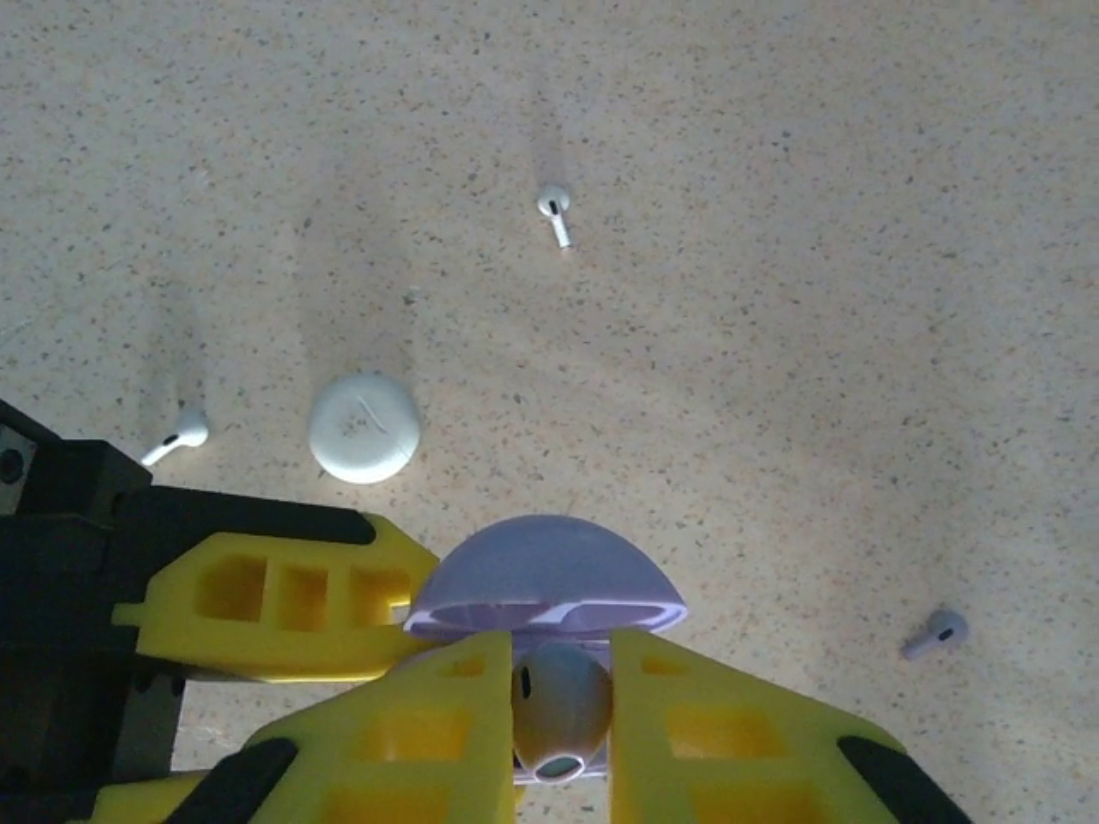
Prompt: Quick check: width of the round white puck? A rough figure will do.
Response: around 5 centimeters

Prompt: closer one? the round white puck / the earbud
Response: the earbud

